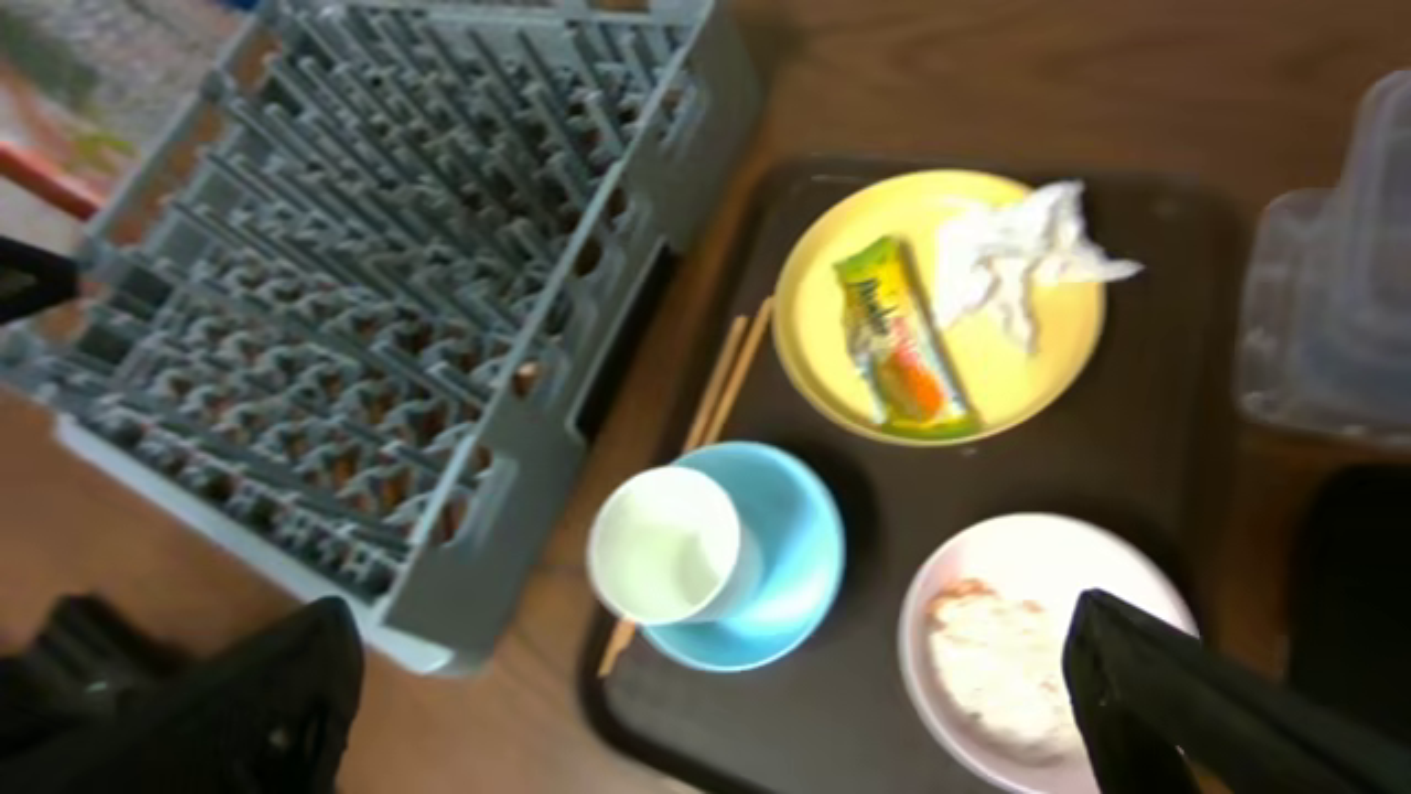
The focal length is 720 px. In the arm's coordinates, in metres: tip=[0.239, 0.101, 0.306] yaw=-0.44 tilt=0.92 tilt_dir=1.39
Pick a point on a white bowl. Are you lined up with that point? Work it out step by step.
White bowl: pixel (1041, 554)
Going straight down, the gripper lands at: (890, 716)
Gap right in the picture ≈ 0.079 m
Gap up in the picture ≈ 0.068 m
Picture right, in the arm's axes = (cos(yaw), sin(yaw)) = (cos(-0.44), sin(-0.44)) = (0.905, -0.426)
Picture up, in the arm's axes = (-sin(yaw), cos(yaw)) = (0.426, 0.905)
Move = gap right · picture right + gap up · picture up = 0.079 · (0.905, -0.426) + 0.068 · (0.426, 0.905) = (0.100, 0.028) m
Target = tip + move = (0.239, 0.101) + (0.100, 0.028) = (0.339, 0.129) m
Distance to move = √(0.100² + 0.028²) = 0.104 m
Lined up (within 0.02 m)? 0.104 ≥ 0.02, so no
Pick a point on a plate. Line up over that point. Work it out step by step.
Plate: pixel (1017, 382)
Going straight down, the gripper lands at: (890, 716)
Gap right in the picture ≈ 0.088 m
Gap up in the picture ≈ 0.171 m
Picture right, in the arm's axes = (cos(yaw), sin(yaw)) = (cos(-0.44), sin(-0.44)) = (0.905, -0.426)
Picture up, in the arm's axes = (-sin(yaw), cos(yaw)) = (0.426, 0.905)
Move = gap right · picture right + gap up · picture up = 0.088 · (0.905, -0.426) + 0.171 · (0.426, 0.905) = (0.152, 0.117) m
Target = tip + move = (0.239, 0.101) + (0.152, 0.117) = (0.391, 0.218) m
Distance to move = √(0.152² + 0.117²) = 0.192 m
Already lined up (within 0.02 m)? 0.192 ≥ 0.02, so no
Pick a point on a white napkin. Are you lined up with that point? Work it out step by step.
White napkin: pixel (1021, 241)
Going straight down, the gripper lands at: (890, 716)
Gap right in the picture ≈ 0.100 m
Gap up in the picture ≈ 0.243 m
Picture right, in the arm's axes = (cos(yaw), sin(yaw)) = (cos(-0.44), sin(-0.44)) = (0.905, -0.426)
Picture up, in the arm's axes = (-sin(yaw), cos(yaw)) = (0.426, 0.905)
Move = gap right · picture right + gap up · picture up = 0.100 · (0.905, -0.426) + 0.243 · (0.426, 0.905) = (0.194, 0.177) m
Target = tip + move = (0.239, 0.101) + (0.194, 0.177) = (0.433, 0.278) m
Distance to move = √(0.194² + 0.177²) = 0.263 m
Lined up (within 0.02 m)? 0.263 ≥ 0.02, so no
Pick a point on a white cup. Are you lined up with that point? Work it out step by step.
White cup: pixel (673, 548)
Going straight down, the gripper lands at: (890, 716)
Gap right in the picture ≈ -0.088 m
Gap up in the picture ≈ 0.072 m
Picture right, in the arm's axes = (cos(yaw), sin(yaw)) = (cos(-0.44), sin(-0.44)) = (0.905, -0.426)
Picture up, in the arm's axes = (-sin(yaw), cos(yaw)) = (0.426, 0.905)
Move = gap right · picture right + gap up · picture up = -0.088 · (0.905, -0.426) + 0.072 · (0.426, 0.905) = (-0.049, 0.103) m
Target = tip + move = (0.239, 0.101) + (-0.049, 0.103) = (0.190, 0.204) m
Distance to move = √((-0.049)² + 0.103²) = 0.114 m
Lined up (within 0.02 m)? 0.114 ≥ 0.02, so no
